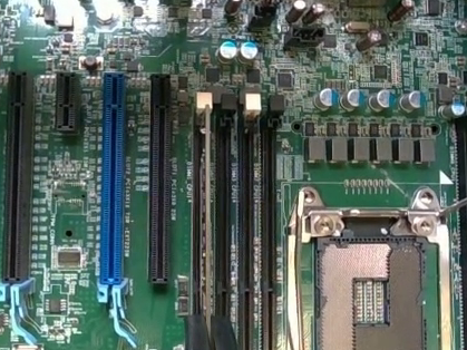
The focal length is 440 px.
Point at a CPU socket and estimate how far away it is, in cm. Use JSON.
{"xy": [370, 299], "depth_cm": 19.8}
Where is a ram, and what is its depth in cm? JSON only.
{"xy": [206, 215], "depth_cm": 19.4}
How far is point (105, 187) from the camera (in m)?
0.189
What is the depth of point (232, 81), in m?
0.203
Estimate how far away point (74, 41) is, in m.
0.201
